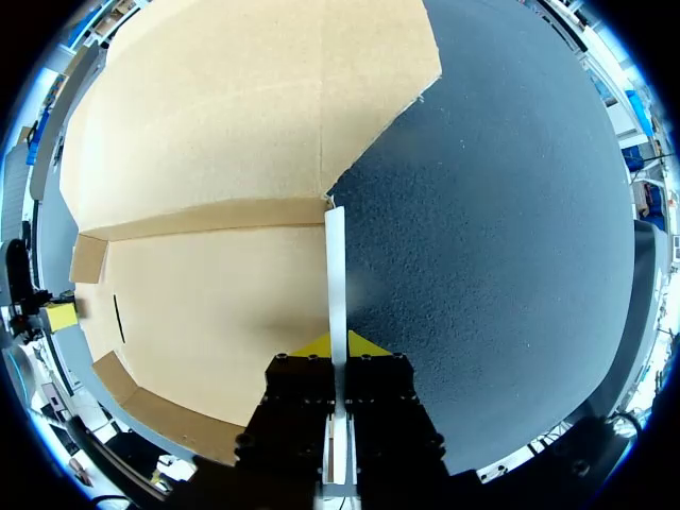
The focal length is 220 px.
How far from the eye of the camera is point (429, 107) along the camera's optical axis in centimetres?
10.2

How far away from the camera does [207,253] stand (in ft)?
0.35

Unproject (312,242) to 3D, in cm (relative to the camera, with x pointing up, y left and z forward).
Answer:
(0.6, 1.4, 10.7)

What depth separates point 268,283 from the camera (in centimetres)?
10.9

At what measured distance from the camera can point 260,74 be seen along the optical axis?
103mm

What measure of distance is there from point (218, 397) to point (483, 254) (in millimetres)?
188

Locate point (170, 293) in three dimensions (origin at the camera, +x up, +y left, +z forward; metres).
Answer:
(-0.025, 0.110, 0.111)

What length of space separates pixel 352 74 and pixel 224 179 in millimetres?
96

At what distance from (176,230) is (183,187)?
1.04 inches

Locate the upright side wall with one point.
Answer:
[335, 265]

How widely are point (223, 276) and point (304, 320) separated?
0.163ft

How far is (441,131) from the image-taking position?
10.3 centimetres

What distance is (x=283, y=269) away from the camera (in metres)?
0.11

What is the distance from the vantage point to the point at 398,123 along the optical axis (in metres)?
0.10

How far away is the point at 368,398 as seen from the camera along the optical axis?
0.197 ft
